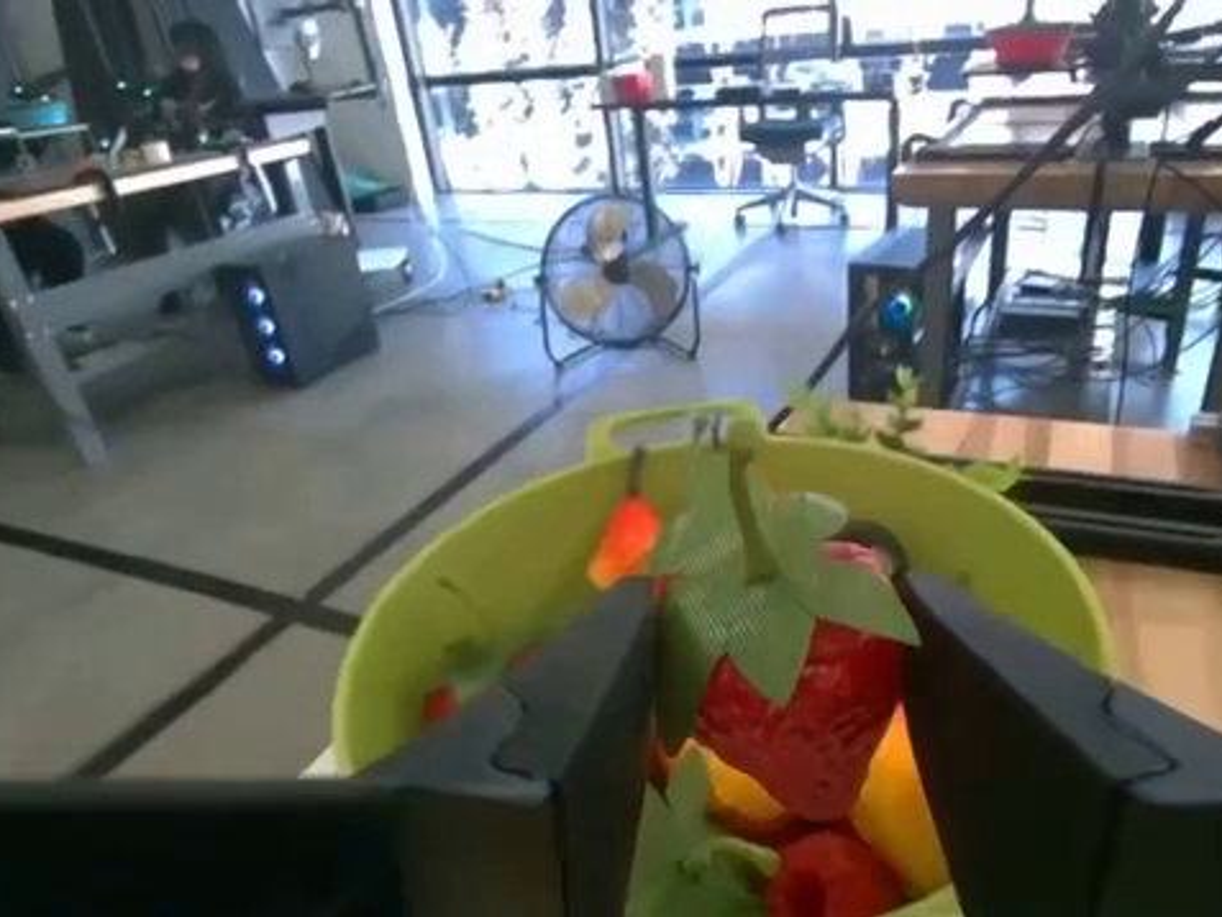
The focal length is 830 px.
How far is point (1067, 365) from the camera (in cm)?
254.5
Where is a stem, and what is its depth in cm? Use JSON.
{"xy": [762, 559], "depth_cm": 10.0}
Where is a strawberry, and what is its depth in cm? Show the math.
Position in the image: (800, 744)
Edges: (712, 669), (876, 741)
Size in pixels = √((876 − 712)² + (741 − 669)²) = 179 px
True size ≈ 2.1 cm
Distance = focal length × true size / size in pixels = 830 × 2.1 / 179 = 9.7 cm
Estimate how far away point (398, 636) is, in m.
0.18
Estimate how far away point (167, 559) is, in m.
2.17
